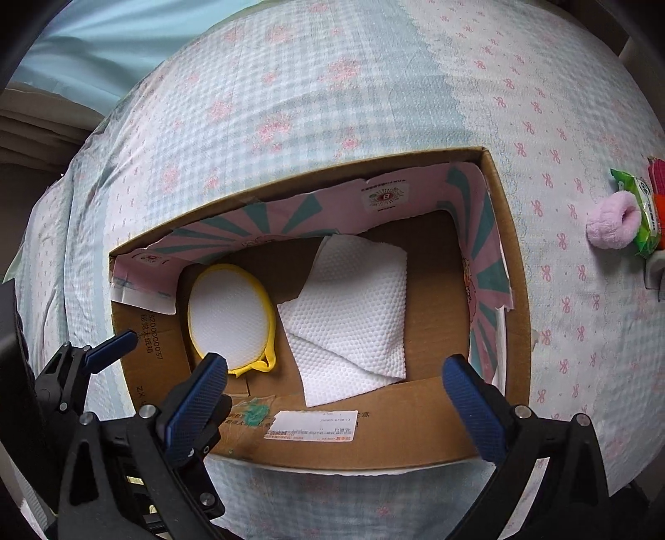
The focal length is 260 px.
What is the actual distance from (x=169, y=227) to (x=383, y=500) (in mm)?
338

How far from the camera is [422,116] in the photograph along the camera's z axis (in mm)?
198

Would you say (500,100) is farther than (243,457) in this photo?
Yes

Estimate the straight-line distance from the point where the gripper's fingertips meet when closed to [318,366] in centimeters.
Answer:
8.8

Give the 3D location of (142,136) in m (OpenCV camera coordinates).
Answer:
(-0.359, -0.279, 0.315)

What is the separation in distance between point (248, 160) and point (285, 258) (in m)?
0.124

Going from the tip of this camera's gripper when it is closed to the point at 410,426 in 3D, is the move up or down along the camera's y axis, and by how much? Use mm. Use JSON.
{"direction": "down", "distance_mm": 55}

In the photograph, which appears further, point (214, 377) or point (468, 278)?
point (468, 278)

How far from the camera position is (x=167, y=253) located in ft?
0.629

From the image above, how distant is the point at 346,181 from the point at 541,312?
0.205 metres

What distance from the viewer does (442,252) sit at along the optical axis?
0.193 m

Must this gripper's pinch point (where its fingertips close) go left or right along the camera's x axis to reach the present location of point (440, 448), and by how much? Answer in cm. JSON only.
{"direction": "right", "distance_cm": 6.0}

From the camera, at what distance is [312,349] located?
0.211 meters

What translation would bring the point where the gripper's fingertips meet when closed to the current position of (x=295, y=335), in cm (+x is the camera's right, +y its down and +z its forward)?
(-3.2, 0.6, 7.9)

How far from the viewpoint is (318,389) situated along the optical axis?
19.7 centimetres

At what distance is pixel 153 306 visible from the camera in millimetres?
219

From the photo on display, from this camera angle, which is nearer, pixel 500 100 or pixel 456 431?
pixel 456 431

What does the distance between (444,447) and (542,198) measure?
22.8 cm

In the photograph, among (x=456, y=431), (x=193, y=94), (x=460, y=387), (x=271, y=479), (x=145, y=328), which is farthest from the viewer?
(x=193, y=94)

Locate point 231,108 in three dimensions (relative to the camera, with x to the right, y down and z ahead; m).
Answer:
(-0.134, -0.231, 0.255)

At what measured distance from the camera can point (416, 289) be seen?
0.199 meters

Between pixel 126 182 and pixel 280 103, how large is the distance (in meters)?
0.330

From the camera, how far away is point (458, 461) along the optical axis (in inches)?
4.10

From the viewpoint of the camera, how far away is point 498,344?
0.391ft

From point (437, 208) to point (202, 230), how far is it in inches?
7.16

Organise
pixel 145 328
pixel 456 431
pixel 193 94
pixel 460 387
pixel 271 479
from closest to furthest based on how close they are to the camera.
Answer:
pixel 460 387 < pixel 456 431 < pixel 145 328 < pixel 271 479 < pixel 193 94

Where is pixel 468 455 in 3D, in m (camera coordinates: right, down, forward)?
(0.075, 0.095, 0.103)
